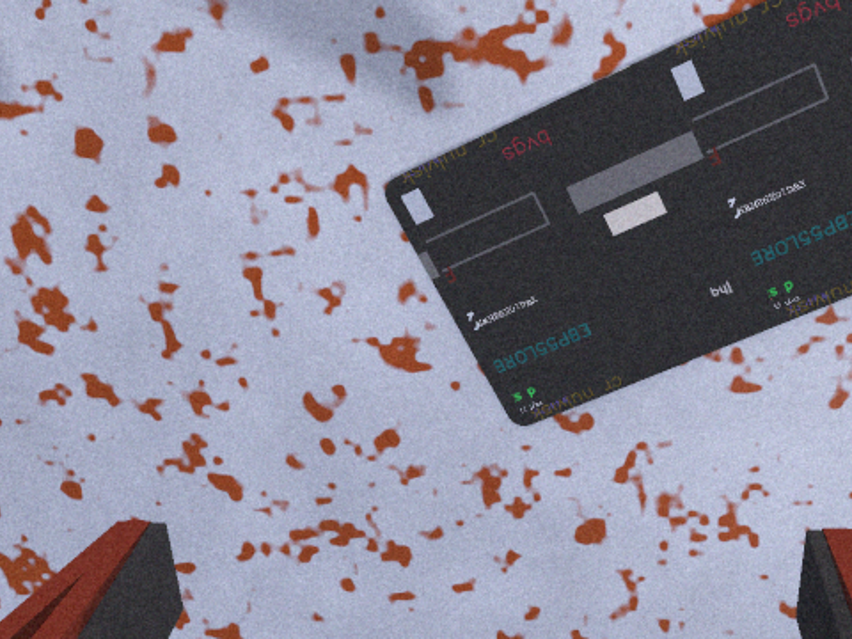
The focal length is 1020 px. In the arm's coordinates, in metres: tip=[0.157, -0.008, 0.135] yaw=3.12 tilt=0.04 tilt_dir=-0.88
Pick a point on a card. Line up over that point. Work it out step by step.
Card: at (673, 206)
Where the gripper would land: (541, 280)
Error right in the picture ≈ 0.023 m
Error up in the picture ≈ 0.014 m
Picture right, in the arm's axes = (cos(yaw), sin(yaw)) = (cos(3.12), sin(3.12)) = (-1.000, 0.022)
Picture up, in the arm's axes = (-sin(yaw), cos(yaw)) = (-0.022, -1.000)
Move = error right · picture right + error up · picture up = 0.023 · (-1.000, 0.022) + 0.014 · (-0.022, -1.000) = (-0.023, -0.013) m
New position = tip + move = (0.157, -0.008) + (-0.023, -0.013) = (0.134, -0.021) m
Distance to move = √((-0.023)² + (-0.013)²) = 0.026 m
Already lined up (within 0.02 m)? 0.026 ≥ 0.02, so no
